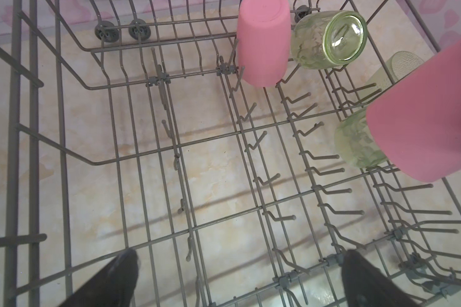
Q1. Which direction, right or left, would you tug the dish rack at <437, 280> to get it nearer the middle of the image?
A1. left

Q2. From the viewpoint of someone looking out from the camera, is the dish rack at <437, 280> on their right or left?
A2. right

